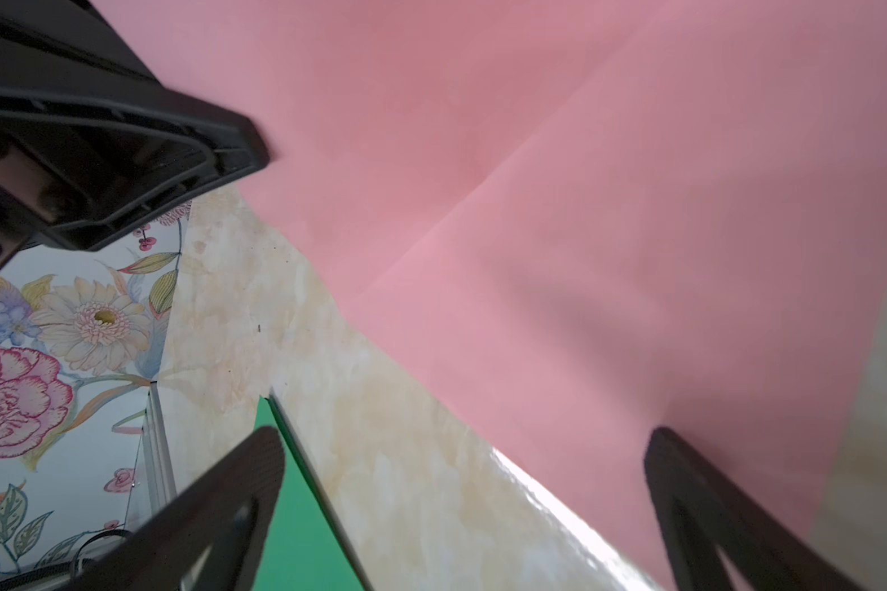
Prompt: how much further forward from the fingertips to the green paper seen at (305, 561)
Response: Looks like 4.5 cm.

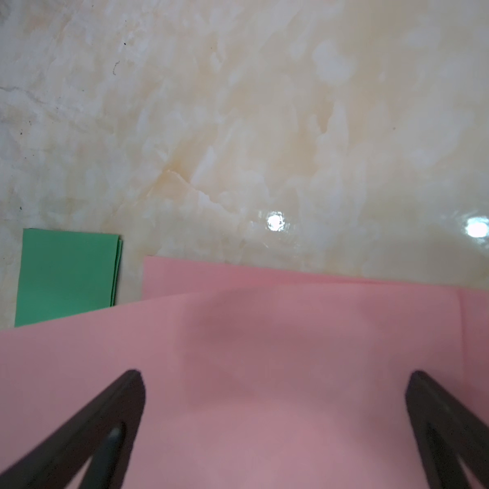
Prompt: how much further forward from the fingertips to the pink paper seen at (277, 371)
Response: Looks like 2.5 cm.

